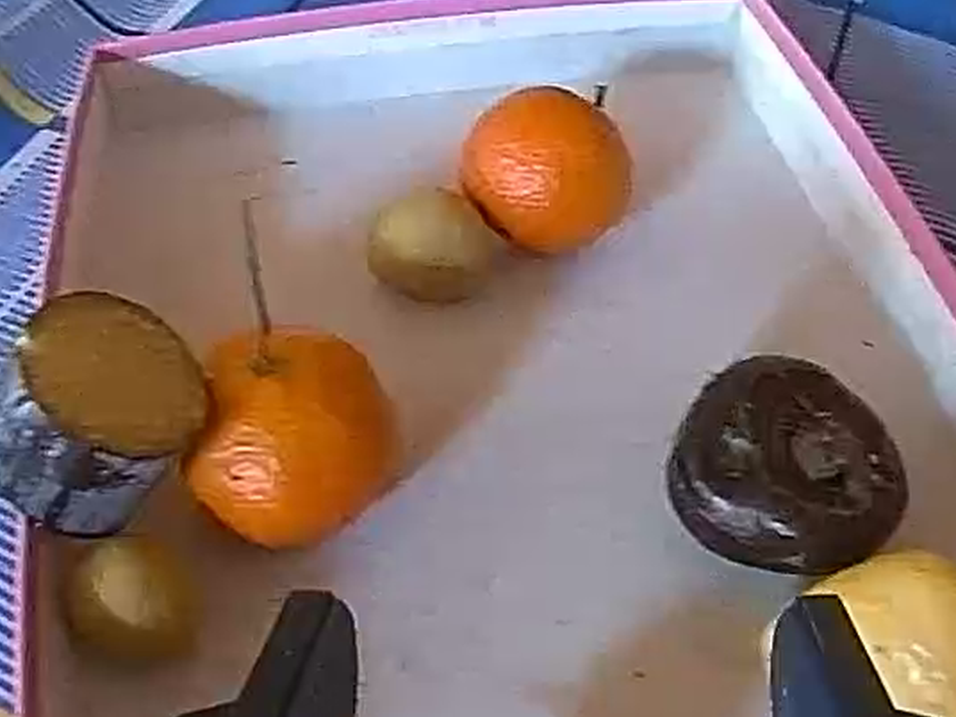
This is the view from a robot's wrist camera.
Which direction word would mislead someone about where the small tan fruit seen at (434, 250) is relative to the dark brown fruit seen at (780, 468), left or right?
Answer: right
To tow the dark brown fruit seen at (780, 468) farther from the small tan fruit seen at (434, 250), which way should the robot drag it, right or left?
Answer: right
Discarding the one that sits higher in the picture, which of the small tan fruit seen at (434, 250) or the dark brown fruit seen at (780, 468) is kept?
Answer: the dark brown fruit
